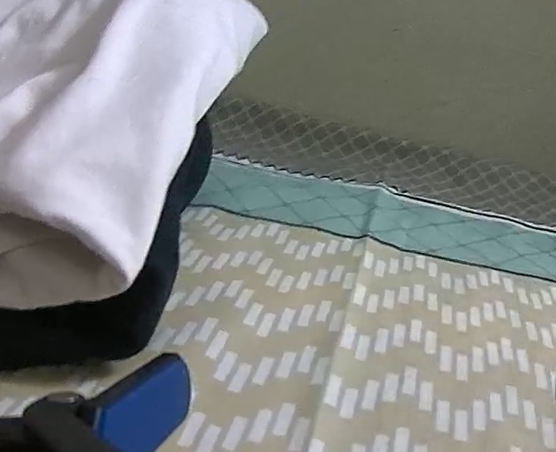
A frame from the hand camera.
In camera coordinates, the spot at pixel column 417, row 52 has a depth of 44.9 cm.
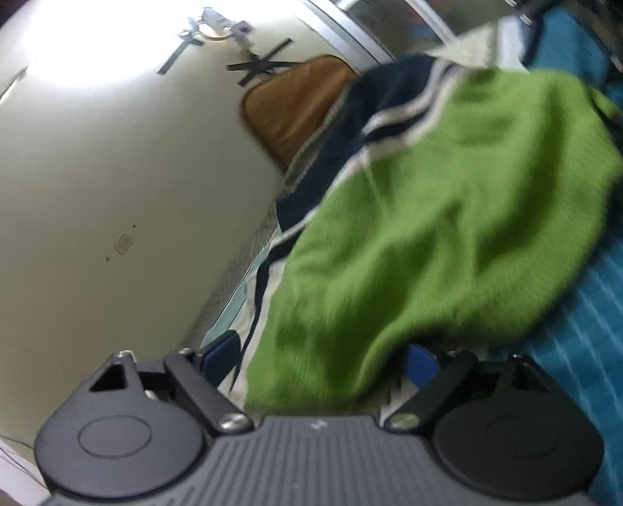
In camera coordinates, the spot at pixel column 491, row 371 has a depth of 8.3 cm.
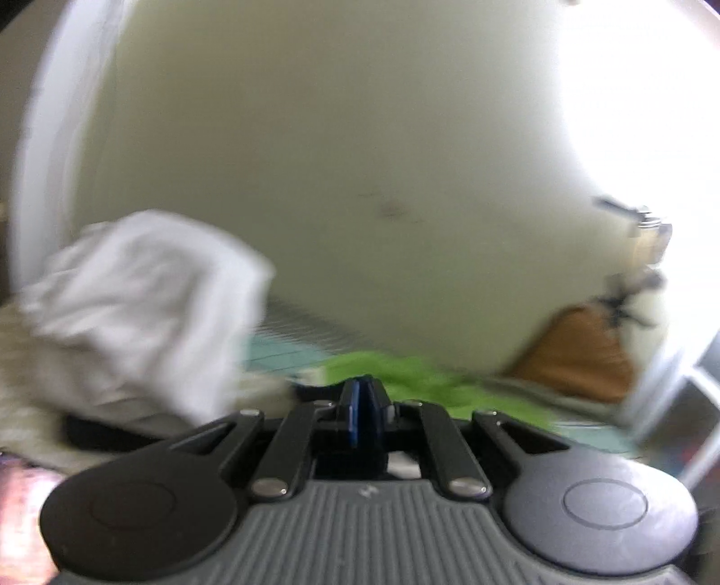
In camera coordinates, the spot at pixel column 465, row 101 has a depth of 38.4 cm.
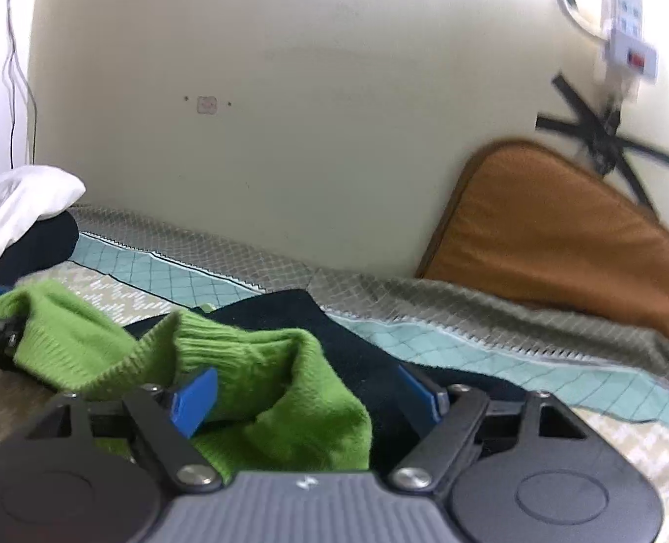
In camera coordinates, the spot at pixel column 483, row 230 has a depth of 44.2 cm.
